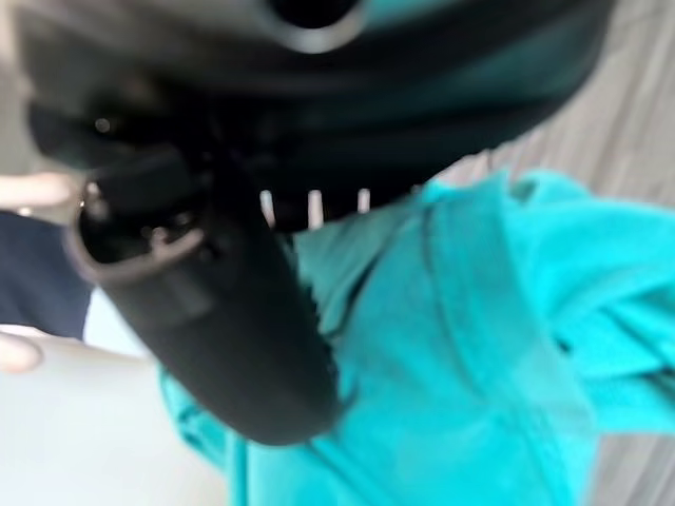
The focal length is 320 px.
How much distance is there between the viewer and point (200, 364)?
0.072 meters

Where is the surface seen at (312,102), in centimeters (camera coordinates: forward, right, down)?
(6.2, -0.5, -3.2)

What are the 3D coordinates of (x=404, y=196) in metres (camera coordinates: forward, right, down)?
(0.120, 0.026, -0.025)

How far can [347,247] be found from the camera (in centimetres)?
11.4

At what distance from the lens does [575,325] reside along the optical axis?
115 mm

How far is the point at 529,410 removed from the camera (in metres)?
0.099

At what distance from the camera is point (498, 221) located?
0.369ft

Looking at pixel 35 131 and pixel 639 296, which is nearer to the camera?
pixel 35 131

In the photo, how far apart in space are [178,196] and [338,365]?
71 mm

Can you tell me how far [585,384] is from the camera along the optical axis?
4.76 inches

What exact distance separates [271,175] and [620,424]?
6.05 inches

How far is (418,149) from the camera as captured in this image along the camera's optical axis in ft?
0.258

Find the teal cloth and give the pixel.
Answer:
(464, 348)

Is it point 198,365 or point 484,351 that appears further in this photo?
point 484,351

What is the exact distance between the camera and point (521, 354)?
102mm

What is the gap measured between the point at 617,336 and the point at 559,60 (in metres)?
0.102

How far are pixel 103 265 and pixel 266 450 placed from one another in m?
0.082

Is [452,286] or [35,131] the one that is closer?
[35,131]
